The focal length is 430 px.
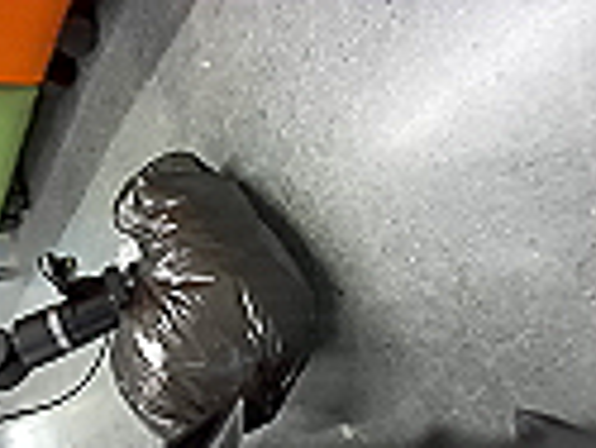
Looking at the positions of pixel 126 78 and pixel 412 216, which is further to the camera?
pixel 126 78

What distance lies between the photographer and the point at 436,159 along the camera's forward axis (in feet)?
1.260

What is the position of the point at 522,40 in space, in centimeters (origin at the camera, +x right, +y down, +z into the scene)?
(17.3, -14.2, 32.4)

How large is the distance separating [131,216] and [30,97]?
0.471 m

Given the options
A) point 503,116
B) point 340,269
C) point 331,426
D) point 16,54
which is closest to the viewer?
point 503,116

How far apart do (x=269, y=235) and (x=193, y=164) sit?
136 mm

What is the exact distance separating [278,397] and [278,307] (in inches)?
3.81

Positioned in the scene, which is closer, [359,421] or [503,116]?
[503,116]

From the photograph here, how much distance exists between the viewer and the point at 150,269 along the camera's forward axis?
0.462m

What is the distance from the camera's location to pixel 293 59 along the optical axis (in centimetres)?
48.2

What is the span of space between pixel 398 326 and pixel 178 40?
1.634 ft

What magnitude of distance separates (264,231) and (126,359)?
202 millimetres

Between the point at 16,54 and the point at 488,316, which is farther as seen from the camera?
the point at 16,54

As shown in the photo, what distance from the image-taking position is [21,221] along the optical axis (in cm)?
129.8

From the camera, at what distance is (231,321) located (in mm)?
416

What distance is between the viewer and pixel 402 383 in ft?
1.450

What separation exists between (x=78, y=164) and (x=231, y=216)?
630 millimetres

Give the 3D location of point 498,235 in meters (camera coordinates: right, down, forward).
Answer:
(0.169, 0.010, 0.355)

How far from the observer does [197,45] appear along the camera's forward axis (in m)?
0.597

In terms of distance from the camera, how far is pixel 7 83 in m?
0.733

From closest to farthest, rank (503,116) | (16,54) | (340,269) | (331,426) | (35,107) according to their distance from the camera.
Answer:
(503,116), (340,269), (331,426), (16,54), (35,107)

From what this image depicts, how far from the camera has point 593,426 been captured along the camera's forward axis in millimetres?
332

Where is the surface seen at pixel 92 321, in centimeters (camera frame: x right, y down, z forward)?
(-23.2, 11.1, 49.9)
